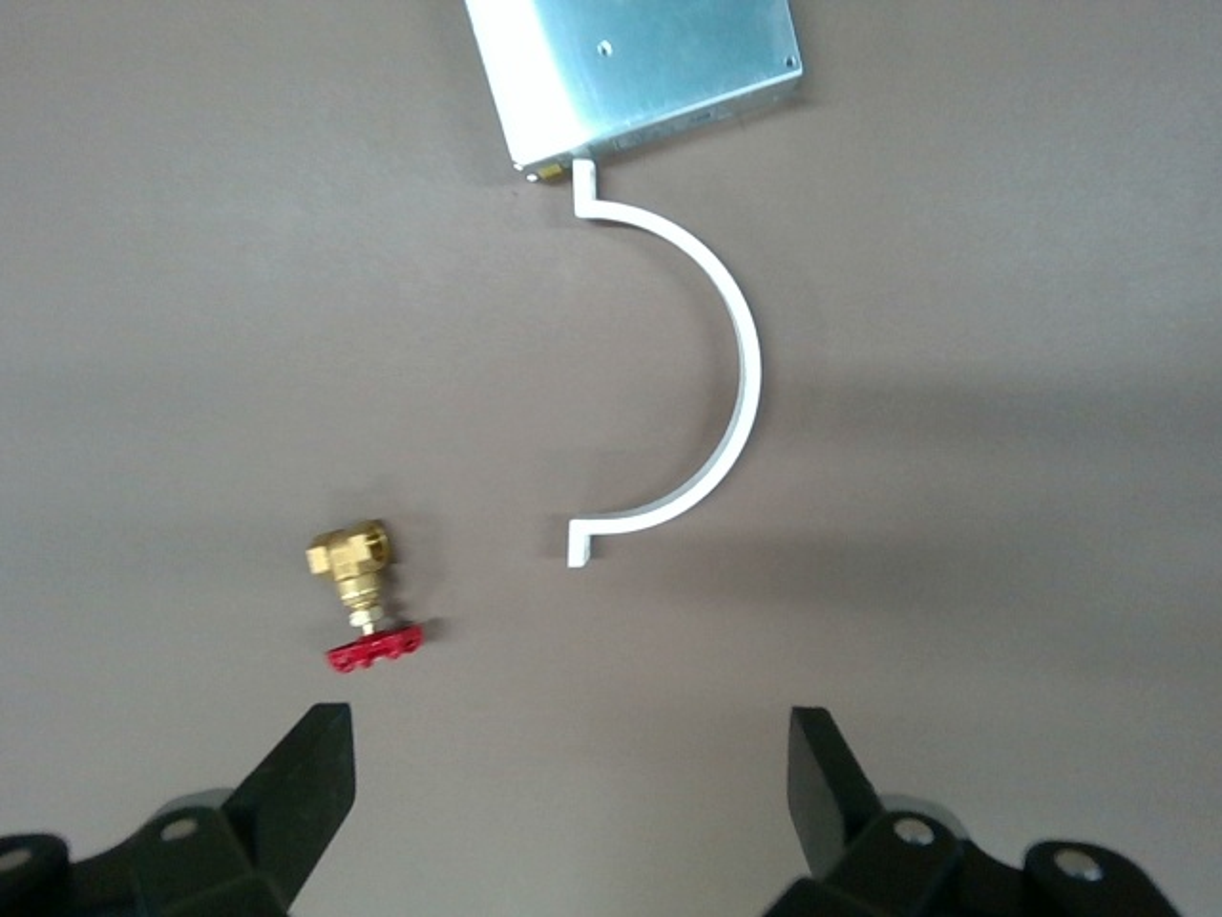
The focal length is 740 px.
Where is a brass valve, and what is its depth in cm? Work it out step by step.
Pixel: (350, 554)
Edge pixels: (342, 530), (372, 630)
Size in pixels = √((372 - 342)² + (630 - 530)²) = 104 px
Physical size ≈ 5.6 cm
Depth = focal length × physical size / size in pixels = 740 × 5.6 / 104 = 39.8 cm
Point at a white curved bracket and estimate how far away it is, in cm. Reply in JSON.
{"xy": [608, 524], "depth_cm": 37.5}
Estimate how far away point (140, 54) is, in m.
0.360
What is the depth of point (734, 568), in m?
0.401
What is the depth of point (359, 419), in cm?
39.5
